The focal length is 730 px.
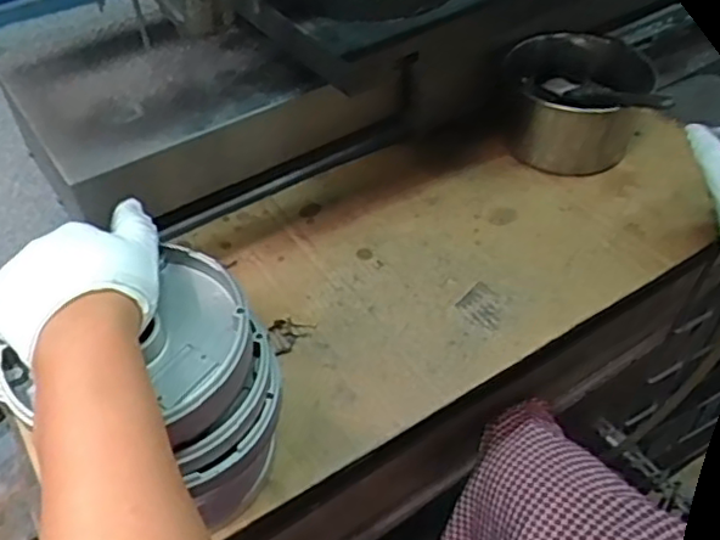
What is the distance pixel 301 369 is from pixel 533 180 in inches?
13.42

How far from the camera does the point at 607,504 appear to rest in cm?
62.3

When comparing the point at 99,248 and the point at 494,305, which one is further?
the point at 494,305

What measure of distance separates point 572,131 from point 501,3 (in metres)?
0.144

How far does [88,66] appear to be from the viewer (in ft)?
2.418

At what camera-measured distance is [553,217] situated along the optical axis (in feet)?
2.385

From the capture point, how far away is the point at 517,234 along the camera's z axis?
2.337ft

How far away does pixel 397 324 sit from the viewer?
63.3 centimetres

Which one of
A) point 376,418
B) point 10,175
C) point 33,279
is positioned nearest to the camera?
point 33,279

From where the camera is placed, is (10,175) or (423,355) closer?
(423,355)

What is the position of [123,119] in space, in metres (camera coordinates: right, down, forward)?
(-0.219, -0.139, 0.678)

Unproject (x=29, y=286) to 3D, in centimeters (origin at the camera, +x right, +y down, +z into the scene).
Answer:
(-18.4, 0.9, 40.8)

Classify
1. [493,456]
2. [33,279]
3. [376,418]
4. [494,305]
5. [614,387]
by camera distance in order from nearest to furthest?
[33,279] → [376,418] → [494,305] → [493,456] → [614,387]

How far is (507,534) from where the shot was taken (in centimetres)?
65.5

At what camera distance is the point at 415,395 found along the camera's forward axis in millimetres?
578

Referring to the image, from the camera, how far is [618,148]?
773 millimetres

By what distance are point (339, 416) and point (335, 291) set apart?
12.9 centimetres

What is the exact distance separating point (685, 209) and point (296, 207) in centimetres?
38.8

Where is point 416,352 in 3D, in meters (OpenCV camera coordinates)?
(0.047, 0.068, 0.610)

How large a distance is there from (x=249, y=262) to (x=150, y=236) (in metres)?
0.228

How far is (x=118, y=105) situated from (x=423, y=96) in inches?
11.68

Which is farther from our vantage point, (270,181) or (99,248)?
(270,181)

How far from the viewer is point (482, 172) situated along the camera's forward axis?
78.6cm
